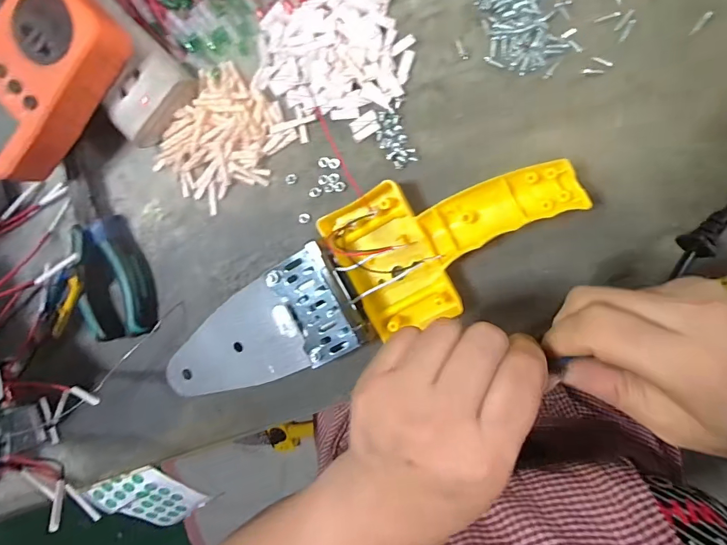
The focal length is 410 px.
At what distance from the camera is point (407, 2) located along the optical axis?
0.275 m

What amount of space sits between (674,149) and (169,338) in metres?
0.384

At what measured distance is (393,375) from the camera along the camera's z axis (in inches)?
7.05

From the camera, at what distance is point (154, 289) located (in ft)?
1.072

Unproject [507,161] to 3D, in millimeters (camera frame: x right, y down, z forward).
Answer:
(99, -76, 276)

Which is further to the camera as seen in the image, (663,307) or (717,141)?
(717,141)

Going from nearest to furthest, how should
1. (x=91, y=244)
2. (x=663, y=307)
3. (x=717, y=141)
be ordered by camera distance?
(x=663, y=307) < (x=717, y=141) < (x=91, y=244)

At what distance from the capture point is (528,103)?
0.268 metres

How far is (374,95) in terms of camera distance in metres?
0.281

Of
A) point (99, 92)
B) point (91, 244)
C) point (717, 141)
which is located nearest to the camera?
point (717, 141)

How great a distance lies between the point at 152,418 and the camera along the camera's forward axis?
332mm

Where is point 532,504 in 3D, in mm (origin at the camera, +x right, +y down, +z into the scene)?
(101, 139, 241)

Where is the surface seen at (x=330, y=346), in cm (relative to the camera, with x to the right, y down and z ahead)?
(-2.3, 5.1, 28.0)

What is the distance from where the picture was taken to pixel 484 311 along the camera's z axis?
29.1 centimetres

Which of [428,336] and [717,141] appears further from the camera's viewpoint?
[717,141]

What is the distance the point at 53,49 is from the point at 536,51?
30.0 cm

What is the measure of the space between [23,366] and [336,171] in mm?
309

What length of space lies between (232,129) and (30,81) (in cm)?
11.9

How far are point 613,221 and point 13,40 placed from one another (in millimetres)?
398

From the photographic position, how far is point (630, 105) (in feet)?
0.847

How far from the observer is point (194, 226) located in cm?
31.8

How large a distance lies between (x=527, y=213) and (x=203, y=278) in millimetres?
239

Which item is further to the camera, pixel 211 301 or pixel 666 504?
pixel 211 301
